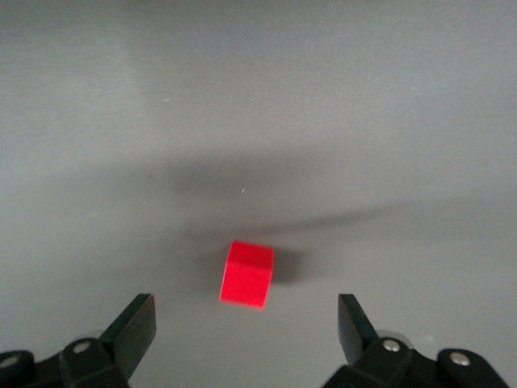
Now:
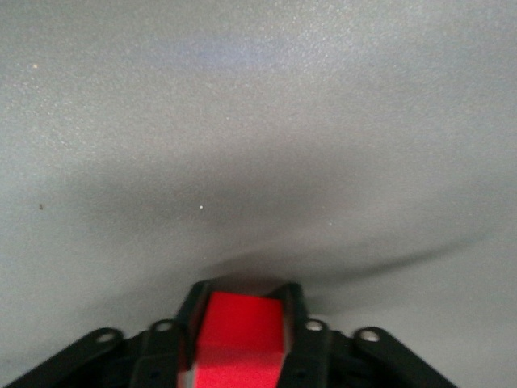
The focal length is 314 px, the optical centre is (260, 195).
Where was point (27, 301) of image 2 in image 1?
[128, 229]
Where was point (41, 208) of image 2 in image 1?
[149, 177]
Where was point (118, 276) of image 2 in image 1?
[185, 222]
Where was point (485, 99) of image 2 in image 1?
[406, 153]
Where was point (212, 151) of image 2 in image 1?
[252, 159]
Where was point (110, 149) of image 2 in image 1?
[195, 150]
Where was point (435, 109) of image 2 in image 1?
[378, 155]
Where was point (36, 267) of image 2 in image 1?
[138, 211]
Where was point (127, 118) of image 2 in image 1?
[208, 135]
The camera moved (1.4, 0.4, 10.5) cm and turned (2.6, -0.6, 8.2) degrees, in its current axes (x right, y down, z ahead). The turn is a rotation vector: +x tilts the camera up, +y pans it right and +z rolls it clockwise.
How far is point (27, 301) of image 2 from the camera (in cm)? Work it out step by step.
In image 1: (128, 229)
Lens distortion: small
With the camera's turn undone = (128, 229) rotated by (-2.6, 0.6, -8.2) degrees = (138, 262)
Parallax in x = 138 - 27 = 111 px
Pixels from centre = 138 - 260 = -122 px
Depth = (focal length * move right - pixels from centre * move ahead) / parallax = (314 * 1.4 - (-122) * 10.5) / 111 = (439.6 - (-1281)) / 111 = 1720.6 / 111 = 15.5 cm
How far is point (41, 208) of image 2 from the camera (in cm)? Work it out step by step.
In image 1: (149, 177)
Lens distortion: small
With the camera's turn undone = (149, 177) rotated by (-2.6, 0.6, -8.2) degrees = (152, 207)
Parallax in x = 152 - 41 = 111 px
Pixels from centre = 152 - 260 = -108 px
Depth = (focal length * move right - pixels from centre * move ahead) / parallax = (314 * 1.4 - (-108) * 10.5) / 111 = (439.6 - (-1134)) / 111 = 1573.6 / 111 = 14.2 cm
